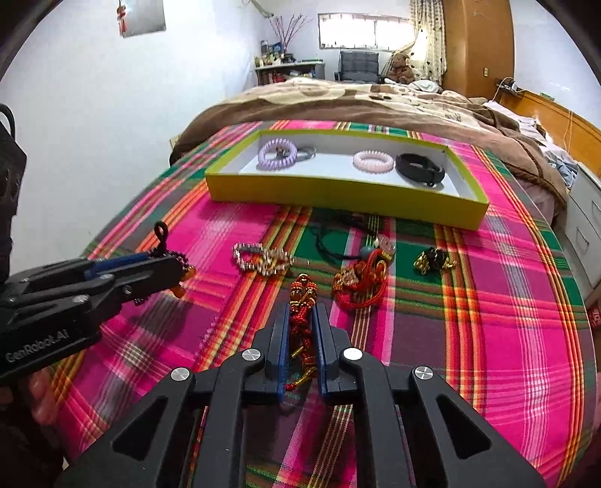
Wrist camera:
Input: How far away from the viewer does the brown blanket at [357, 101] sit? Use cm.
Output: About 76.7 cm from the camera.
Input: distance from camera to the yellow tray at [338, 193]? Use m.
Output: That's 0.191 m.
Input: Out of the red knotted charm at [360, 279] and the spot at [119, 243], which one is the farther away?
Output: The spot at [119, 243], I'd say.
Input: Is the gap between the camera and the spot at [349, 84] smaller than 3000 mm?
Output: Yes.
